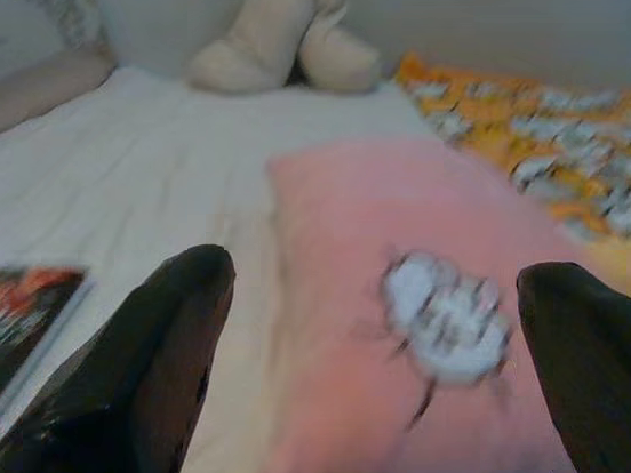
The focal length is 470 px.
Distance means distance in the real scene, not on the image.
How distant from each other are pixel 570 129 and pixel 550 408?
97.7 cm

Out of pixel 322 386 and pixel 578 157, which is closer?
pixel 322 386

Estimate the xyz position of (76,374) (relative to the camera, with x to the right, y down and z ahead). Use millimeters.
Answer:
(-31, 18, 63)

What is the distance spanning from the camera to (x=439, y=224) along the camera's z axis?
321 millimetres

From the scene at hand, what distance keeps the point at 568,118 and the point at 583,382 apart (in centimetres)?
107.3

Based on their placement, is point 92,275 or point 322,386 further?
point 92,275

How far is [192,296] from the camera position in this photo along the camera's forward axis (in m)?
0.081

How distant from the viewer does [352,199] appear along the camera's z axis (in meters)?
0.348

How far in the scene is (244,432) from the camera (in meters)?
0.322

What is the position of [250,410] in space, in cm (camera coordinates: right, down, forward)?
(-4.6, 12.5, 33.6)

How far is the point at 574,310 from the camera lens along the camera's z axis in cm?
7.9

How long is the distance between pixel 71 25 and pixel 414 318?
3.898 ft

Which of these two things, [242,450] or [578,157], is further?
[578,157]

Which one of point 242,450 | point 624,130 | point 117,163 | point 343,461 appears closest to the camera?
point 343,461

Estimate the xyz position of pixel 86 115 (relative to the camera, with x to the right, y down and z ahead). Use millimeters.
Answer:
(-444, -234, 919)

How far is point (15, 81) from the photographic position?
3.007ft

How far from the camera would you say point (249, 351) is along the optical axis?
0.384 m

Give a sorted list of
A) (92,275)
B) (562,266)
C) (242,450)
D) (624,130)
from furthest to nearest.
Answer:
(624,130) → (92,275) → (242,450) → (562,266)

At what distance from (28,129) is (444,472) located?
0.899 metres

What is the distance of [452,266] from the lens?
0.947 ft

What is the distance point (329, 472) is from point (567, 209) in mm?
521

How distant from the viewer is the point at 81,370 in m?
0.063

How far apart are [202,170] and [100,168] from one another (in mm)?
151
